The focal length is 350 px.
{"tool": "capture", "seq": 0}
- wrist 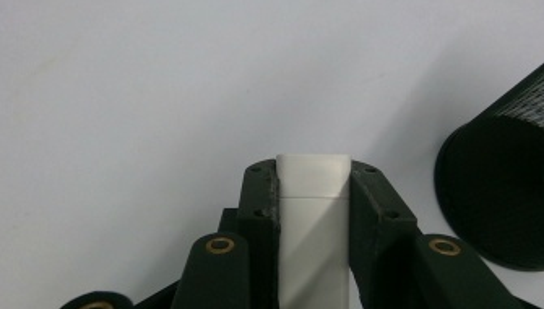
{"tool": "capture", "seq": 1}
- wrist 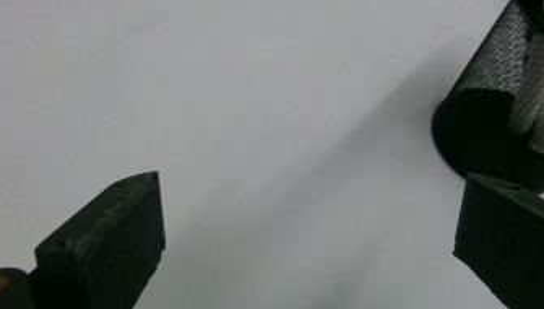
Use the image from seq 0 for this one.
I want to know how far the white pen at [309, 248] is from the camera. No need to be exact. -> 4 inches or so.
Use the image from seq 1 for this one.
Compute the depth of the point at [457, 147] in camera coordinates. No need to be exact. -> Its depth is about 8 inches.
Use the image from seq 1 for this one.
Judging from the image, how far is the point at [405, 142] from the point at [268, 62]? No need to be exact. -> roughly 4 inches
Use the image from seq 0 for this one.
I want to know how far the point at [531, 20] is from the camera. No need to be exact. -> Around 9 inches.
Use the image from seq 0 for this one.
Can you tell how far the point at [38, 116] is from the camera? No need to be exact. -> 8 inches, roughly.
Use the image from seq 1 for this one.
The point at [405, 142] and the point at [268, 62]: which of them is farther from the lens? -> The point at [268, 62] lies farther out.
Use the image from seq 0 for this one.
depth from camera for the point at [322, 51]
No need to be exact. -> Maybe 8 inches.
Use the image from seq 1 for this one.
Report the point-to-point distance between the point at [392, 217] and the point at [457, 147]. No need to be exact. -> Best guess: 2 inches.
